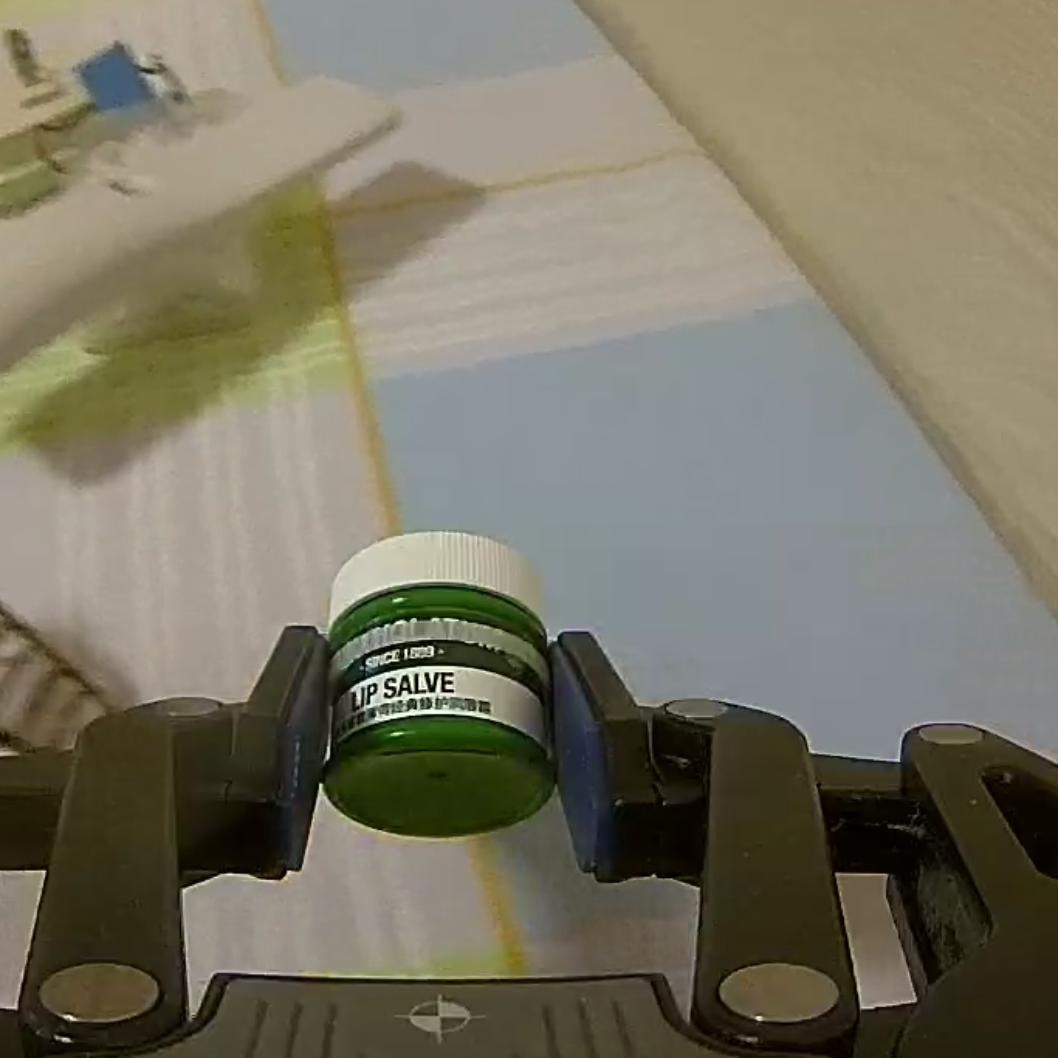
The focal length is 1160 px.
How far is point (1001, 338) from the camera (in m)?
0.214
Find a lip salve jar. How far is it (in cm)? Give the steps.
Location: (436, 634)
Edges: (436, 835), (446, 533)
Apparent span = sqrt((446 - 436)^2 + (835 - 533)^2) = 302 px
Actual span: about 3.6 cm
Distance from the camera = focal length * actual span / apparent span = 1160 * 3.6 / 302 = 13.8 cm
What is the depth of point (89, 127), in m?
0.361
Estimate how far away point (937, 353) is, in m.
0.240
